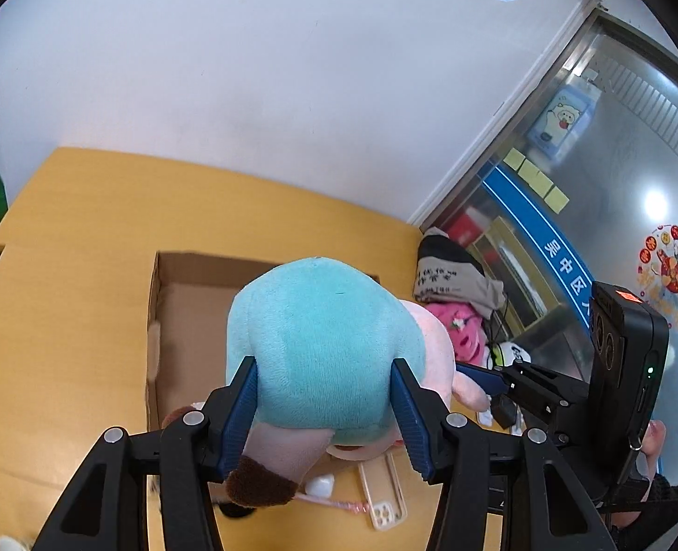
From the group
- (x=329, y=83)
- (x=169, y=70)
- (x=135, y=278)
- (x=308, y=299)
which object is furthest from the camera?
(x=329, y=83)

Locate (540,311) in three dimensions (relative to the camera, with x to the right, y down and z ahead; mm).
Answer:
(692, 113, 797)

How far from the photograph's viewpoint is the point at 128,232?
1.453 ft

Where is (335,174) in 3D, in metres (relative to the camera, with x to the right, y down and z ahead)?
(-0.008, -0.329, 0.892)

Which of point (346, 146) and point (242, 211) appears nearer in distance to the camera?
point (242, 211)

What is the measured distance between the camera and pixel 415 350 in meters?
0.124

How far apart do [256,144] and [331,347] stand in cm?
77.2

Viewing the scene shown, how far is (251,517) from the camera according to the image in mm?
267

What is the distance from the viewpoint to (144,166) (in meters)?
0.574

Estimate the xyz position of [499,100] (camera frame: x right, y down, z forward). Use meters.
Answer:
(0.586, -0.636, 0.771)

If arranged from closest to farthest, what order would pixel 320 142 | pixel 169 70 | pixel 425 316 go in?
pixel 425 316 → pixel 169 70 → pixel 320 142

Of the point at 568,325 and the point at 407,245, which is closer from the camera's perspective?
the point at 568,325

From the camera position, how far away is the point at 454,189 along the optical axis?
106.4cm

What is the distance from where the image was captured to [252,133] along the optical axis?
68.9 cm

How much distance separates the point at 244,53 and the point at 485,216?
1.005m

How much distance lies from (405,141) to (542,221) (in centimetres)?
55.7

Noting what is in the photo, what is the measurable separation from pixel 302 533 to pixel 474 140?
121.6 centimetres

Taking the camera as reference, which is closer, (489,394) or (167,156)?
(489,394)

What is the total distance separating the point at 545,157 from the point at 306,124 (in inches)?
33.90

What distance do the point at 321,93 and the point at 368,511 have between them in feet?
3.052

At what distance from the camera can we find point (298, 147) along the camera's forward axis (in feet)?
2.536

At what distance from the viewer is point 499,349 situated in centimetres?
77.0

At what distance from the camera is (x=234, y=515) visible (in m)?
0.254
